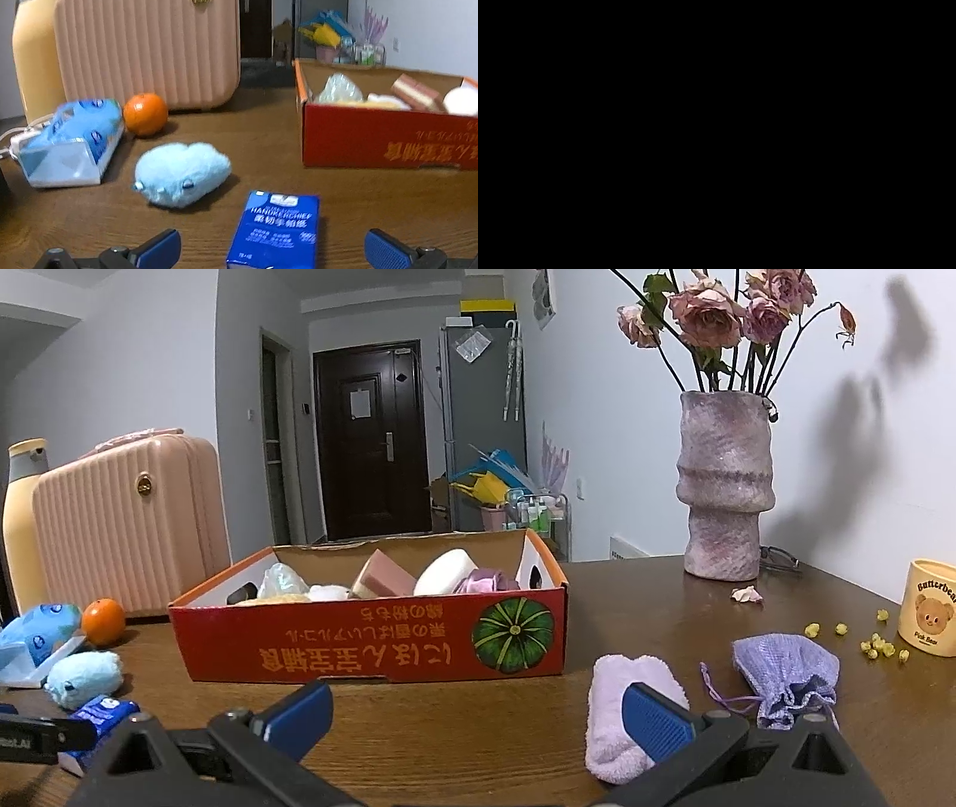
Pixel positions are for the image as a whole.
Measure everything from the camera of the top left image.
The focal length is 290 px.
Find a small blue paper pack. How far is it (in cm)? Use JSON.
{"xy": [275, 239], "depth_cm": 17.6}
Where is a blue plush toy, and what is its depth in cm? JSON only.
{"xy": [182, 175], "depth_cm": 22.6}
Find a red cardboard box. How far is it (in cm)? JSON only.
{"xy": [415, 138], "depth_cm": 27.0}
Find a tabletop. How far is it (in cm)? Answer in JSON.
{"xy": [353, 204], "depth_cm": 24.5}
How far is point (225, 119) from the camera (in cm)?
40.8
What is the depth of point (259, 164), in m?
0.302
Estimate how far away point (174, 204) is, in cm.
22.7
